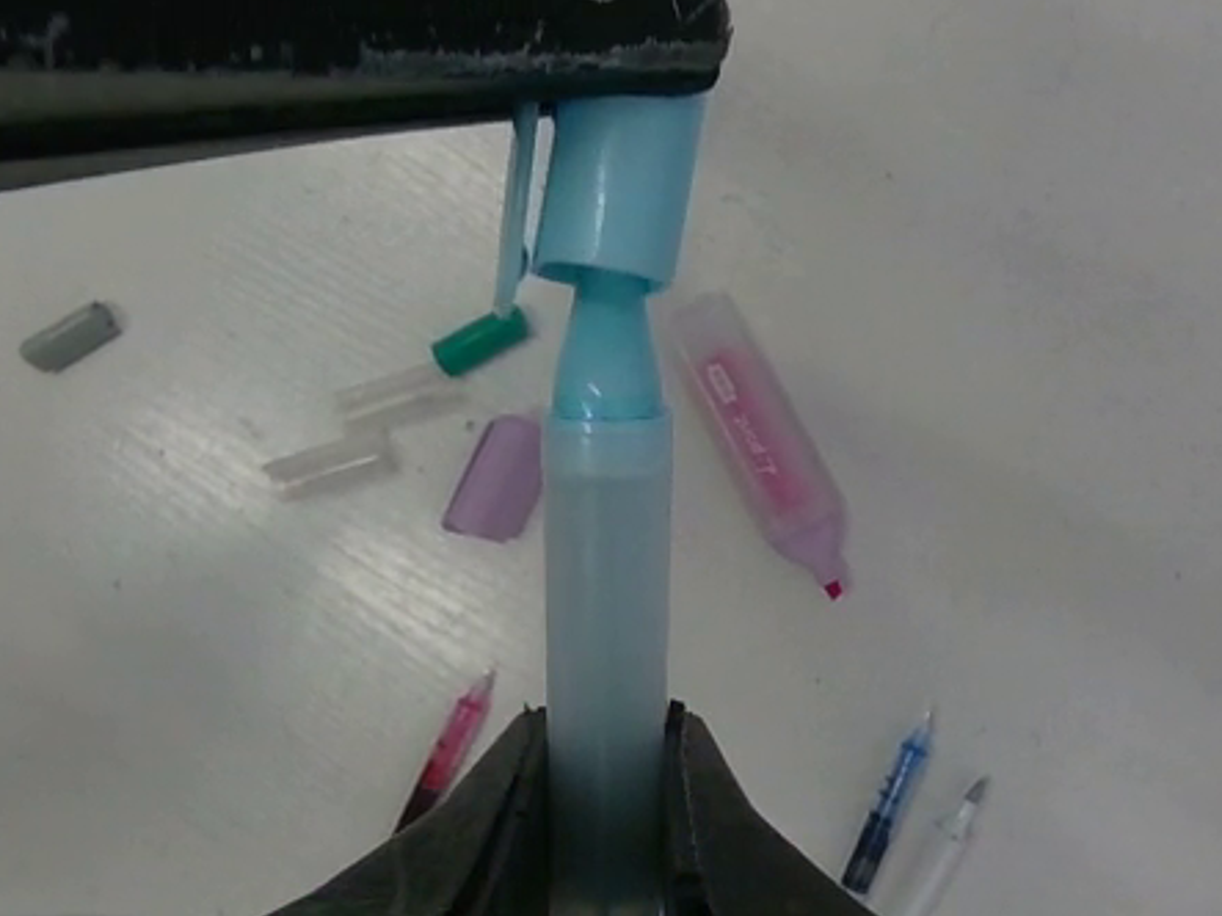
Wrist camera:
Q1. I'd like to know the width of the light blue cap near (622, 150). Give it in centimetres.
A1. 1.5 cm

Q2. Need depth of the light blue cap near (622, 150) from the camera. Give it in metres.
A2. 0.107 m

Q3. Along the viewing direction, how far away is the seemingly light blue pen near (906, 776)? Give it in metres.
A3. 0.357 m

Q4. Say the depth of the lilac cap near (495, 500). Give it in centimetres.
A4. 34.6 cm

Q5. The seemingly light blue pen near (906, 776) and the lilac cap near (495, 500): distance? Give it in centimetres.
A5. 16.1 cm

